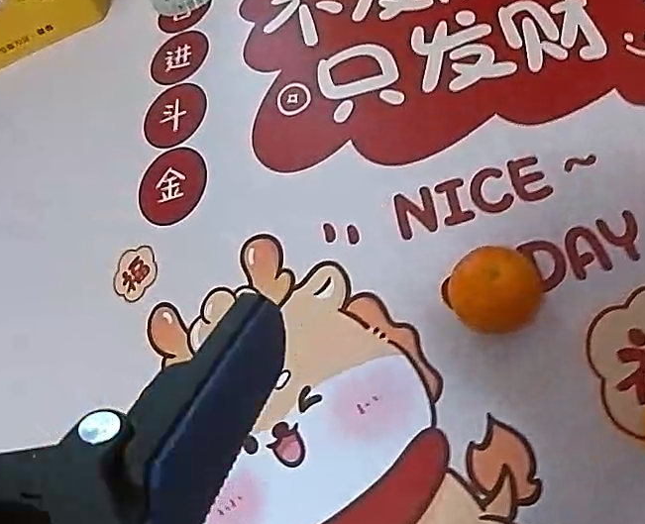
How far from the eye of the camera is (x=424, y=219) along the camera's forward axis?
0.349 metres

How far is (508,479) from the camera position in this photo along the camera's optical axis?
0.270m

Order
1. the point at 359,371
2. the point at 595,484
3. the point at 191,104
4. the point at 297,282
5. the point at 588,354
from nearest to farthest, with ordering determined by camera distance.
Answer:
the point at 595,484, the point at 588,354, the point at 359,371, the point at 297,282, the point at 191,104

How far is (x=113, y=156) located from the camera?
451 millimetres

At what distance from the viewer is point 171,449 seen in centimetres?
8.4

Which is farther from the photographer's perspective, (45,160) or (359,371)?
(45,160)

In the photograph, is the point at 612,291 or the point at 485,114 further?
the point at 485,114

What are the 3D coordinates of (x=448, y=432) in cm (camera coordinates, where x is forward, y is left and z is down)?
(29.0, -5.7, 8.5)

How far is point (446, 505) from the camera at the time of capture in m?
0.274

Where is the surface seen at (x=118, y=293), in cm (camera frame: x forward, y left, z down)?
(38.8, 13.6, 2.5)

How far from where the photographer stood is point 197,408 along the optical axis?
92 mm

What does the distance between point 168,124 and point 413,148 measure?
194 mm

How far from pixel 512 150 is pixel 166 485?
321 mm

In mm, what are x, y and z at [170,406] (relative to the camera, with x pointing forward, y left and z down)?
(91, 24, 23)

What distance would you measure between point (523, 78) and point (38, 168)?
1.291 ft

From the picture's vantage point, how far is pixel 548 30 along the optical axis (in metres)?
0.390

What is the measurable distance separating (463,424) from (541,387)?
0.043 m

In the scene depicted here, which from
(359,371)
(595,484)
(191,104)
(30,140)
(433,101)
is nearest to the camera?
(595,484)

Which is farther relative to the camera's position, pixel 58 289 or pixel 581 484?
pixel 58 289

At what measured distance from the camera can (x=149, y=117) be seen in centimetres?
46.0

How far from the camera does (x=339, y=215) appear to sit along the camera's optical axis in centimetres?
36.7

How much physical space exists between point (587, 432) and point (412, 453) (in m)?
0.085

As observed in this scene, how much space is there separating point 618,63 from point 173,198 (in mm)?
319
